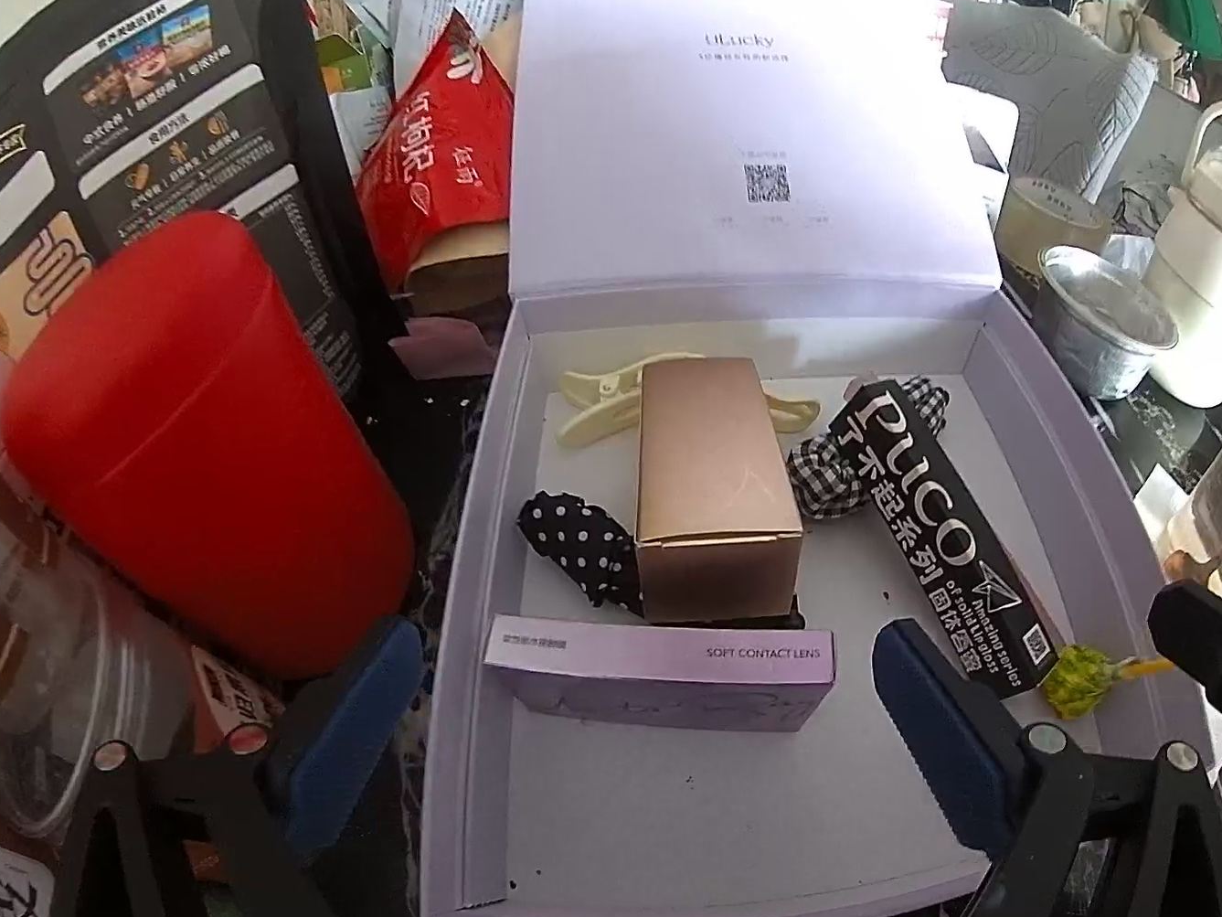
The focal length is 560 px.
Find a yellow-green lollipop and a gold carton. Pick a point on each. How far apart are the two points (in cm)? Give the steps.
Yellow-green lollipop: at (1070, 677), depth ≈ 13.5 cm
Gold carton: at (718, 471), depth ≈ 16.1 cm
Difference across the image ≈ 13.9 cm
Depth difference = 16.1 - 13.5 = 2.6 cm
Total distance = √(difference across the image² + depth difference²) = √(13.9² + 2.6²) = 14.1 cm
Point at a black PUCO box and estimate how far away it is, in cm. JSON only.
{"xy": [929, 535], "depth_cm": 16.5}
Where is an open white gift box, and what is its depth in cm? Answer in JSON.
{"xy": [481, 571], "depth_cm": 16.2}
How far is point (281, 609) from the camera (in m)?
0.144
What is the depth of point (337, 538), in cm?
15.8
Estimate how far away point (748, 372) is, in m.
0.208
